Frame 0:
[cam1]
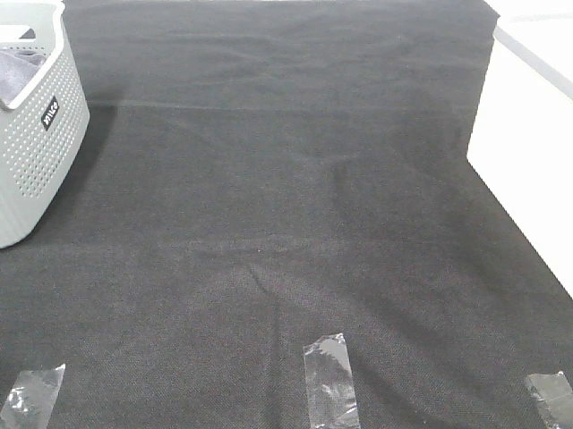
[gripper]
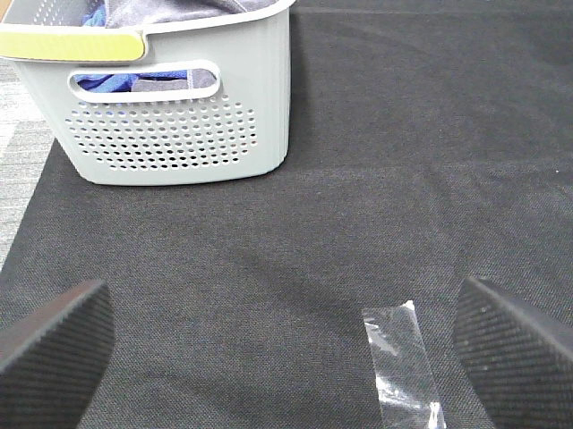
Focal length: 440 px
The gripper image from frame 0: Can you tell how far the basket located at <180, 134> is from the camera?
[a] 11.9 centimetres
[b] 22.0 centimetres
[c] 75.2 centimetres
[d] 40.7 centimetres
d
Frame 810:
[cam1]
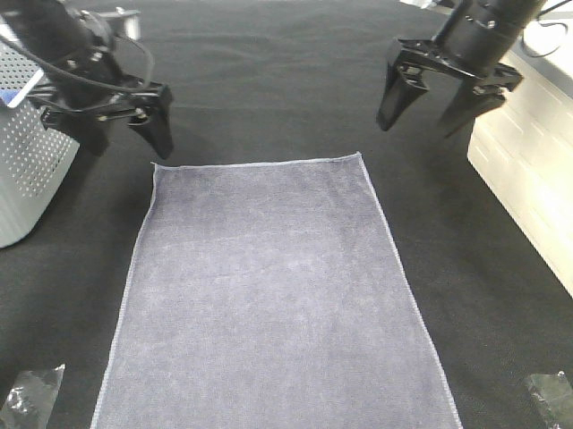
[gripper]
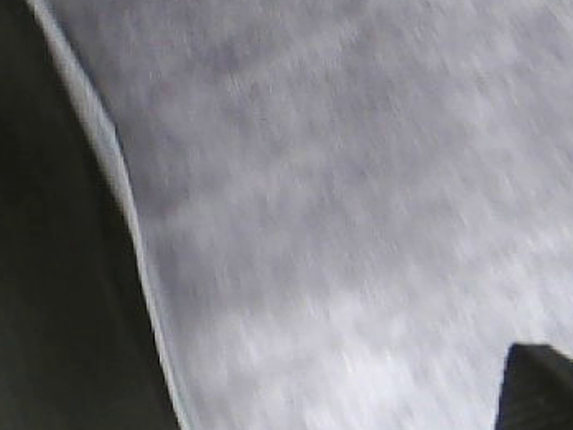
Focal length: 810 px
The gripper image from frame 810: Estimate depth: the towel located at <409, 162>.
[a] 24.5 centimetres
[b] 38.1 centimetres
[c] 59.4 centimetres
a
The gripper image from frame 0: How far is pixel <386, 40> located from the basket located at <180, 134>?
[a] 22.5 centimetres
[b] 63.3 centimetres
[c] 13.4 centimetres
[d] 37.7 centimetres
d
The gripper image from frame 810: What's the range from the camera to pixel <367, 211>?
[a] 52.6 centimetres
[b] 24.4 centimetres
b
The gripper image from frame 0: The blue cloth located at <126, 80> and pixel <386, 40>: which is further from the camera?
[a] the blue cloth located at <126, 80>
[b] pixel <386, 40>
b
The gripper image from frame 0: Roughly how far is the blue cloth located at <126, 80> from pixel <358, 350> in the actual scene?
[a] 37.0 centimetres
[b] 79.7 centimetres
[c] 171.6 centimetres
a
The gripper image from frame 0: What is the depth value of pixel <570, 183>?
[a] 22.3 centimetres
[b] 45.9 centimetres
b
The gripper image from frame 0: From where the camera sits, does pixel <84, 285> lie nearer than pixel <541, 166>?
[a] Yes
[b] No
a
